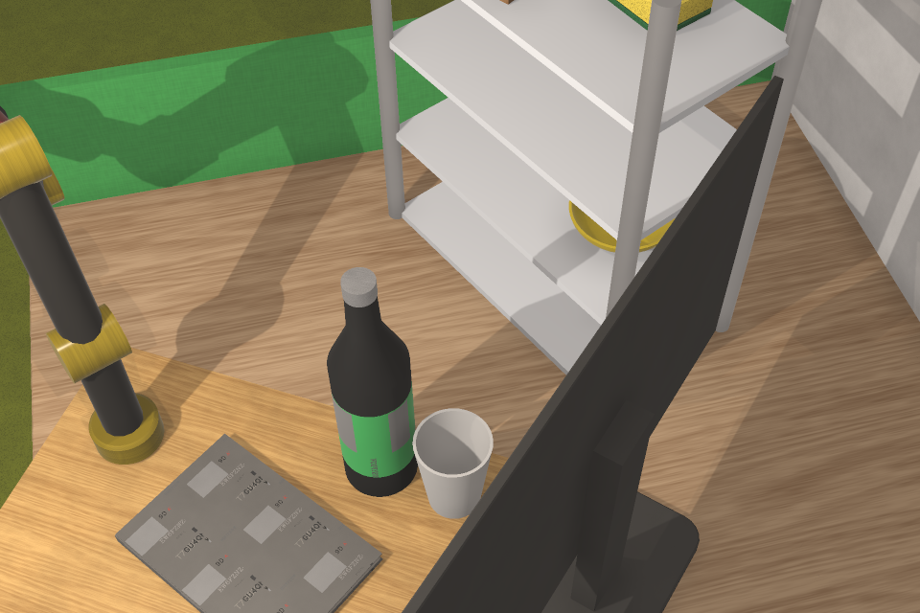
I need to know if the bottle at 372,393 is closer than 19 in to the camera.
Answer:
No.
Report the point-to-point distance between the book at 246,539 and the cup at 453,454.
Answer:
8.7 in.
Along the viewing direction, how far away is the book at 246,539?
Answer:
44.9 in.
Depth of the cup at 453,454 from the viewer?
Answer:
46.1 in.
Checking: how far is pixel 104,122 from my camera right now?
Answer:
53.3 in.
